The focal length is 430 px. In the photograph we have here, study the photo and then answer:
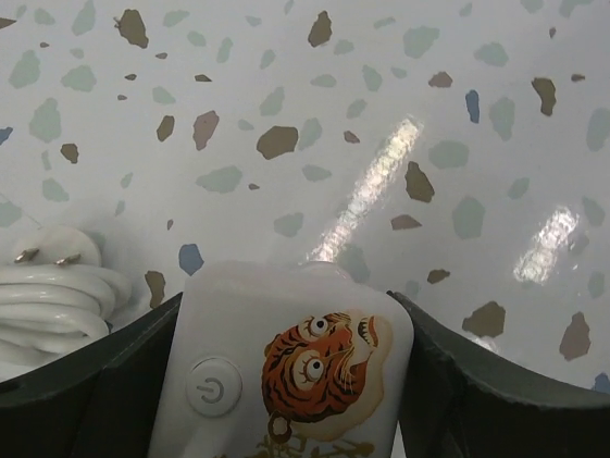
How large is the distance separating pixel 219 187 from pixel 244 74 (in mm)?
60

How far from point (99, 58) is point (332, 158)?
0.450 feet

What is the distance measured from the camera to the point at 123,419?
0.275 ft

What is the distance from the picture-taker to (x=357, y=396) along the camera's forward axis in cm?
9.0

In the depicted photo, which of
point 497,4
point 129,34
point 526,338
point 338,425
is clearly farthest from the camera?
point 129,34

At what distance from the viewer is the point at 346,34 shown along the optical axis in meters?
0.213

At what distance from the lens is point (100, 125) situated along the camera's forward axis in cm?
22.1

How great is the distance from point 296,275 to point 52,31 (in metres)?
0.223

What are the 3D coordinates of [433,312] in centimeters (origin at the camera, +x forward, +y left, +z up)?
(19.0, -5.8, -3.8)

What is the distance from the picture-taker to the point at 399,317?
9.6 cm

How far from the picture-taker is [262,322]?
9.4 cm

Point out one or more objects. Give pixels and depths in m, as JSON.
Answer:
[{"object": "white socket block", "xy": [286, 383], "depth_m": 0.091}]

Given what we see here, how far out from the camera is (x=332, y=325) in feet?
0.307

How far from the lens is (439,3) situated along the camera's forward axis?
209 millimetres

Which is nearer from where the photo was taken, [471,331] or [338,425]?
[338,425]

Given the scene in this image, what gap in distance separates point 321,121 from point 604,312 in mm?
155

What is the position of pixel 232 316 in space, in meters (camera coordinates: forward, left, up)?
(0.095, 0.016, -0.019)

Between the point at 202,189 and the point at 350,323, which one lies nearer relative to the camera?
the point at 350,323
